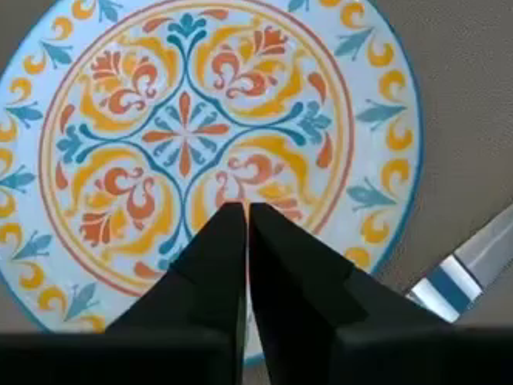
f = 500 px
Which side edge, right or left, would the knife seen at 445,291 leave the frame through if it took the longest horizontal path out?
left

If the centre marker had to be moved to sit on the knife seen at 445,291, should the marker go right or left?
right

